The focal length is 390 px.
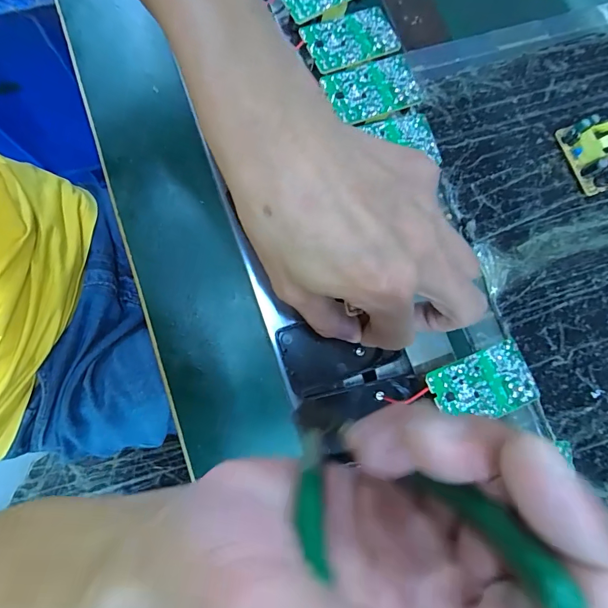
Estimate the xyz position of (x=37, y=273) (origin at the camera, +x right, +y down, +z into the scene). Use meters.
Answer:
(-0.254, -0.029, 0.356)

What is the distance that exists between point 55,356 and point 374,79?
0.380 metres

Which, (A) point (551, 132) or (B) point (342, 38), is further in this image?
(A) point (551, 132)

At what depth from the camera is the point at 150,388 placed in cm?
39.7

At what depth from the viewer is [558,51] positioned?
36.6 cm

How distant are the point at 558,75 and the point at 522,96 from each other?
0.144 ft

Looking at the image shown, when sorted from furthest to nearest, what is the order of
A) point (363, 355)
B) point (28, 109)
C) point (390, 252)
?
point (28, 109), point (363, 355), point (390, 252)

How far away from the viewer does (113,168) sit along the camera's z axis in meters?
0.331

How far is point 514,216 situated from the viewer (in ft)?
1.100

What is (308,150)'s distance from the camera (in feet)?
0.534

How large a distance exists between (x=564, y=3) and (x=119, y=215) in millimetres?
471

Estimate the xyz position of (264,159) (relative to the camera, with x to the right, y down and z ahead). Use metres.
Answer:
(-0.017, -0.061, 0.160)

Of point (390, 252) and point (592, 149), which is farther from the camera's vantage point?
point (592, 149)

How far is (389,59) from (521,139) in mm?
159

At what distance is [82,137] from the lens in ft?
1.881

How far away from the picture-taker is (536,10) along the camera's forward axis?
37.9 centimetres

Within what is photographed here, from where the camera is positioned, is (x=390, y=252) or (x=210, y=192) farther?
(x=210, y=192)

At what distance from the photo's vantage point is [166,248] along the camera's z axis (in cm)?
31.9

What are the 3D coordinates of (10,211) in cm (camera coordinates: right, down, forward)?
(-26.7, -8.4, 33.6)

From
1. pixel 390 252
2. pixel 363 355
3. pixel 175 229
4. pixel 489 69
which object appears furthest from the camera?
pixel 489 69

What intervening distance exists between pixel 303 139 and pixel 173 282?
193mm

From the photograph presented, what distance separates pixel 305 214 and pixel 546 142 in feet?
0.992

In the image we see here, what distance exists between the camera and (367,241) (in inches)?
6.39
